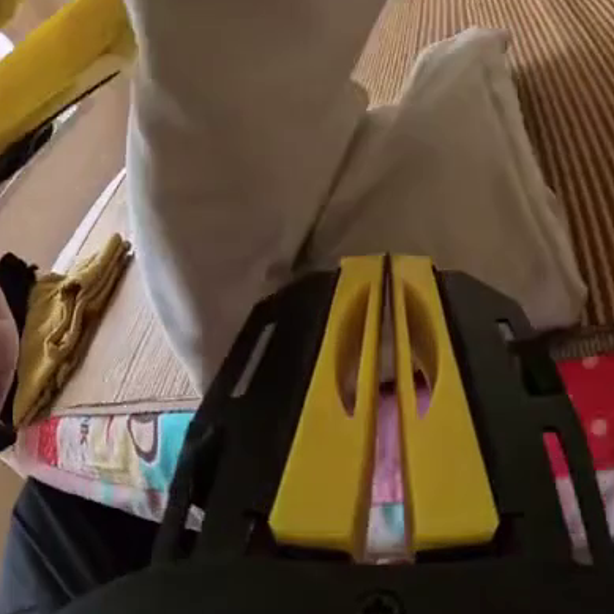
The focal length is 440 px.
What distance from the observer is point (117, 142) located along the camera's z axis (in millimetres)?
2088

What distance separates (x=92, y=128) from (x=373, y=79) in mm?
1956

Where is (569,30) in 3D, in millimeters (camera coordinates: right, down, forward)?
(276, -299, 360)

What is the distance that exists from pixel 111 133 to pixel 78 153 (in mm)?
210

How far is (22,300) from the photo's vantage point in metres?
0.894

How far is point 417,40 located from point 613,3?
0.985ft

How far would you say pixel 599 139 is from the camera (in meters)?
0.272

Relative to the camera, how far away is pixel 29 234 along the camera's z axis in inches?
70.87

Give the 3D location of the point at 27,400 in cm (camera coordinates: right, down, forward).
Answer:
(-50.8, 17.1, 71.4)

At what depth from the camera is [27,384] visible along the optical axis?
730mm

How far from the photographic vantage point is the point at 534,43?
0.388 metres

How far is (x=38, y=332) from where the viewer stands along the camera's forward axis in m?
0.790

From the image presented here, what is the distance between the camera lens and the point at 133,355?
565mm

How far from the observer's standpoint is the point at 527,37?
15.86 inches

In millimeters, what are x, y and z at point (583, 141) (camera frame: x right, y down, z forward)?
(212, -128, 281)
